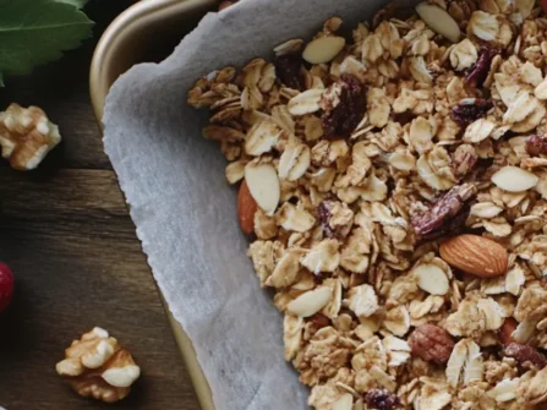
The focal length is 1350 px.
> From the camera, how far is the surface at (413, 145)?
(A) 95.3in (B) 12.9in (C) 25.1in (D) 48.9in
(B)
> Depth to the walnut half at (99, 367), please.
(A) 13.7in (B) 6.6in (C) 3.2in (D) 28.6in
(A)
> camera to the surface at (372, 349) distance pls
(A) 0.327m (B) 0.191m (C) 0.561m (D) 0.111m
(A)
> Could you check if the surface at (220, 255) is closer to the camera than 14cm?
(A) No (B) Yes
(A)
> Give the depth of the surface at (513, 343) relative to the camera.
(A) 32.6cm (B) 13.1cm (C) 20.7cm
(A)
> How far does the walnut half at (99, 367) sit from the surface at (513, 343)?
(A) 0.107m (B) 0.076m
(A)
